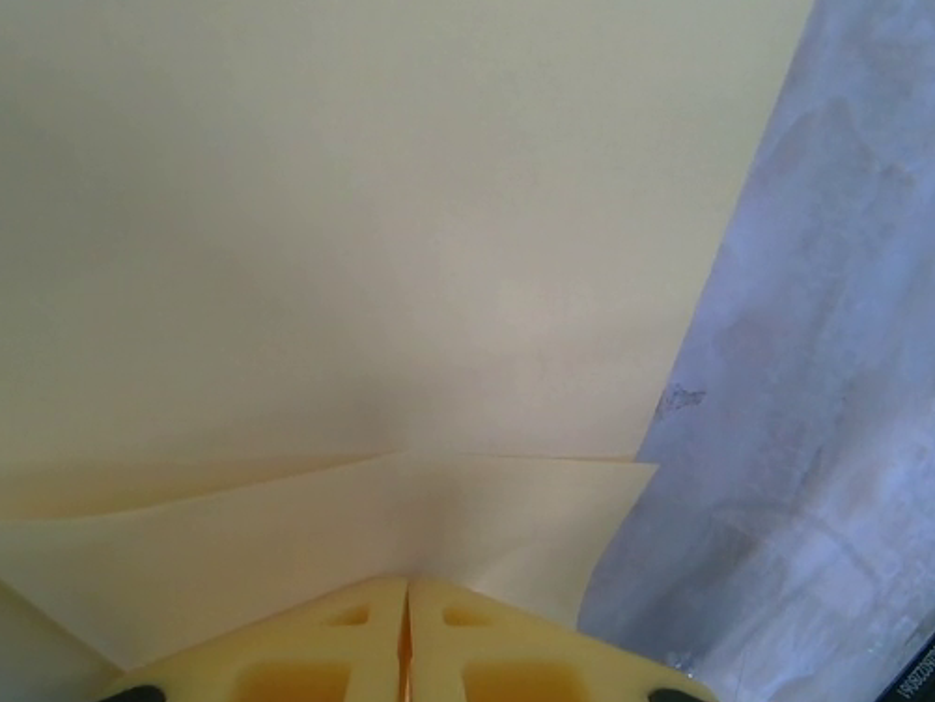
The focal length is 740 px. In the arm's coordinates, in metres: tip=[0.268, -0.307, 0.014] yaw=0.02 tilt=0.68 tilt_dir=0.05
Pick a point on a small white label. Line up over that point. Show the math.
Small white label: at (926, 671)
Where the gripper would land: (399, 605)
Error right in the picture ≈ 0.283 m
Error up in the picture ≈ -0.199 m
Picture right, in the arm's axes = (cos(yaw), sin(yaw)) = (cos(0.02), sin(0.02)) = (1.000, 0.020)
Picture up, in the arm's axes = (-sin(yaw), cos(yaw)) = (-0.020, 1.000)
Move = error right × picture right + error up × picture up = 0.283 × (1.000, 0.020) + (-0.199) × (-0.020, 1.000) = (0.287, -0.193) m
Goal = tip + move = (0.268, -0.307) + (0.287, -0.193) = (0.555, -0.500) m
Distance to move = √(0.287² + (-0.193)²) = 0.346 m
Lined up to begin with (within 0.02 m)? 0.346 ≥ 0.02, so no
